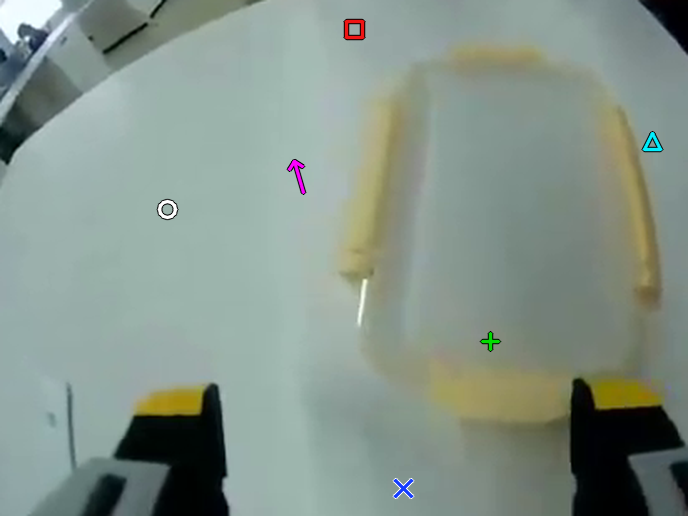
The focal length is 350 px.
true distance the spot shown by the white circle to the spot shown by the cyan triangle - 35.1 cm
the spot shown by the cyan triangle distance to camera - 15.0 cm
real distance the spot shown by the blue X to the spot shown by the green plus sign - 8.3 cm
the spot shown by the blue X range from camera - 13.9 cm
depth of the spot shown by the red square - 26.7 cm
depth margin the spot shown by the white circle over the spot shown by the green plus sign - 10.1 cm
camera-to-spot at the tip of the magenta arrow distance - 22.6 cm
